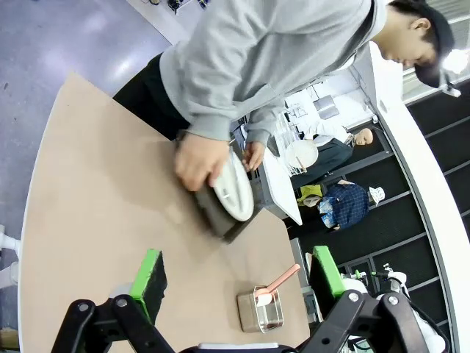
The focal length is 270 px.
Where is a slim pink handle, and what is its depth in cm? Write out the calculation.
Pixel: (296, 268)
Edge pixels: (267, 291), (299, 265)
Apparent span = √((299 − 267)² + (291 − 265)²) = 41 px
True span ≈ 11.1 cm
Depth = focal length × true span / apparent span = 270 × 11.1 / 41 = 73.1 cm
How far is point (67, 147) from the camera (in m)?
0.353
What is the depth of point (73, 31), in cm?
143.5
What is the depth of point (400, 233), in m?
3.662
